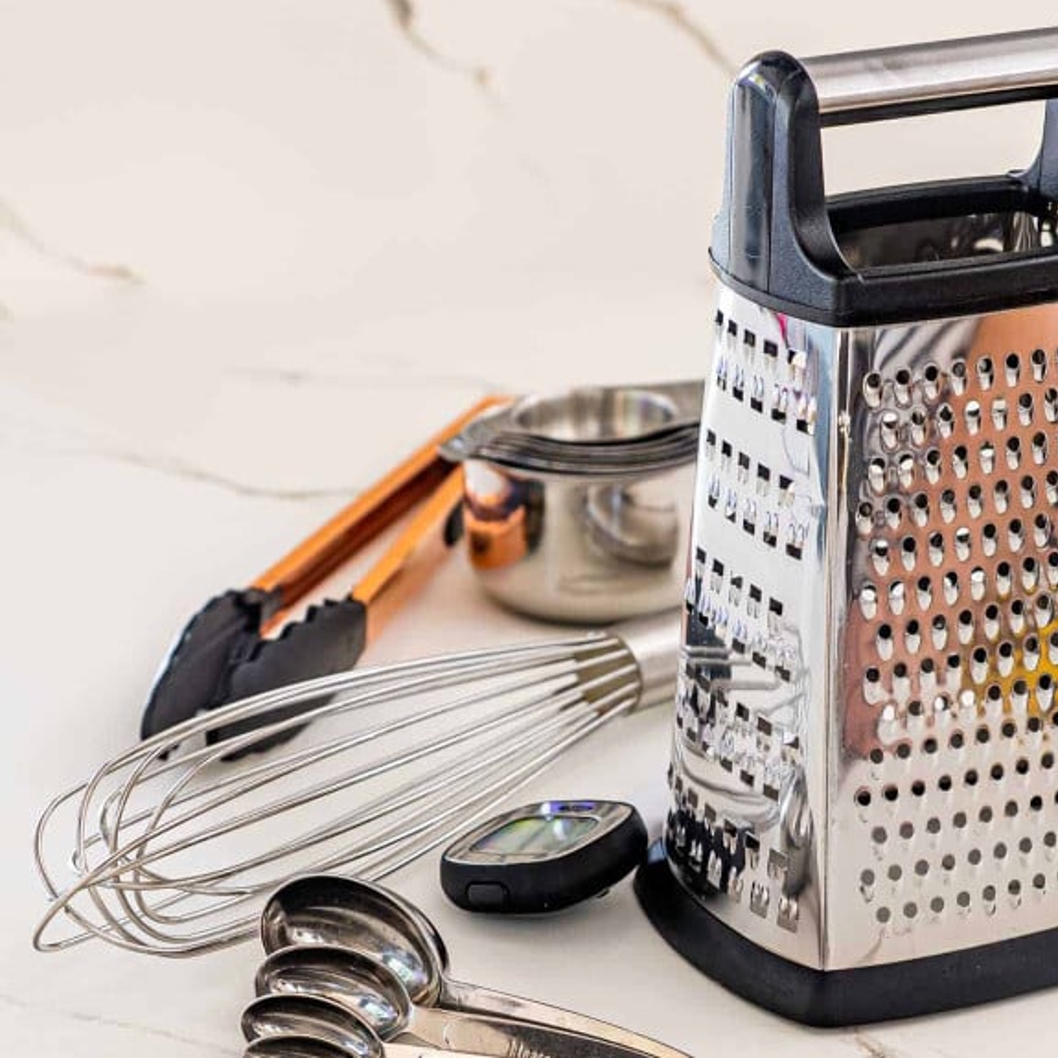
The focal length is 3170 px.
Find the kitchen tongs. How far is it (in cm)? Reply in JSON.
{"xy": [326, 624], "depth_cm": 90.2}
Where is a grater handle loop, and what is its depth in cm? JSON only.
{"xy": [959, 70], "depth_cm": 71.8}
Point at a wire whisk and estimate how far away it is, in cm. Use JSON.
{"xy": [326, 786], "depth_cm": 81.2}
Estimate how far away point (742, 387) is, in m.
0.743
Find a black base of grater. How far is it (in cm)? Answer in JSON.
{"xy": [933, 970], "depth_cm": 76.1}
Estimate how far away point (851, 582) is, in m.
0.730
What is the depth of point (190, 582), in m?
0.994
